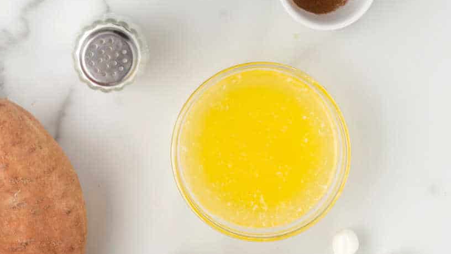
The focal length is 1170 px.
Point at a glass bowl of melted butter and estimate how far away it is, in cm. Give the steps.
Pixel: (260, 151)
Edges: (173, 137), (347, 167)
Apparent span = sqrt((347 - 173)**2 + (167 - 137)**2) = 177 px
Actual span ~ 9.0 cm
Distance from the camera = focal length * actual span / apparent span = 1170 * 9.0 / 177 = 59.5 cm
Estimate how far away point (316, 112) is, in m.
0.595
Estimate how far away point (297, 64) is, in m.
0.612
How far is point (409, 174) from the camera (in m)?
0.611
